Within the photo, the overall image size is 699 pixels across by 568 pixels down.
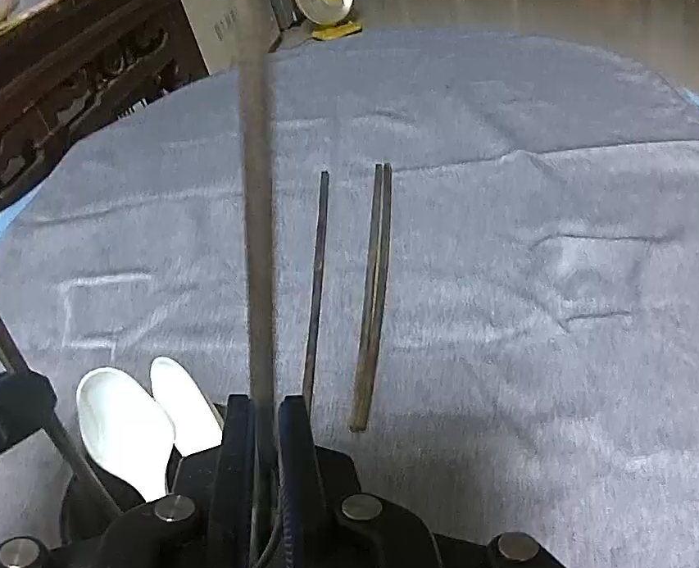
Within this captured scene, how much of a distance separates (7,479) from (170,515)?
28.2 cm

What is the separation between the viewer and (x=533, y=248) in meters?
0.332

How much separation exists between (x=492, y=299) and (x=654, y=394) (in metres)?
0.119

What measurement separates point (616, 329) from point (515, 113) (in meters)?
0.265

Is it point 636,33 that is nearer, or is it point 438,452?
point 438,452

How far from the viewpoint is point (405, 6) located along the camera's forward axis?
2.785 meters

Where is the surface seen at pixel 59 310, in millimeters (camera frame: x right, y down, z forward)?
(-239, 23, 368)

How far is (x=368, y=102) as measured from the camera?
0.524 metres

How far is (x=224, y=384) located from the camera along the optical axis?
29.6 centimetres

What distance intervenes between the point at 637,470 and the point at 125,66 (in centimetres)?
89.3

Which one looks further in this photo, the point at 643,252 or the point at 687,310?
the point at 643,252

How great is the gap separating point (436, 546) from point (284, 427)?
0.045 metres

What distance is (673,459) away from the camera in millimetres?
212

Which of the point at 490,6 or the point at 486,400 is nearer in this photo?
the point at 486,400

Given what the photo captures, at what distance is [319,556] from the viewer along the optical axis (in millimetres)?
73

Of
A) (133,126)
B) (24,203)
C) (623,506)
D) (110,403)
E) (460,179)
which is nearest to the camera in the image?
(110,403)

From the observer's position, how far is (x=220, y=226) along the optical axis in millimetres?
409

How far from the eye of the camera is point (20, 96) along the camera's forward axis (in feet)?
1.732

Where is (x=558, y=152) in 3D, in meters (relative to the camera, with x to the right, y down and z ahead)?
(0.186, -0.111, 0.403)

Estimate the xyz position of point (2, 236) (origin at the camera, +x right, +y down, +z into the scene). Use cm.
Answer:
(-39.1, -5.4, 47.1)

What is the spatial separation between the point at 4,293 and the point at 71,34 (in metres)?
0.449

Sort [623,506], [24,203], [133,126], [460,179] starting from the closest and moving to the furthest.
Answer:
[623,506]
[460,179]
[24,203]
[133,126]

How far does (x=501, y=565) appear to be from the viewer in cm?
6.9
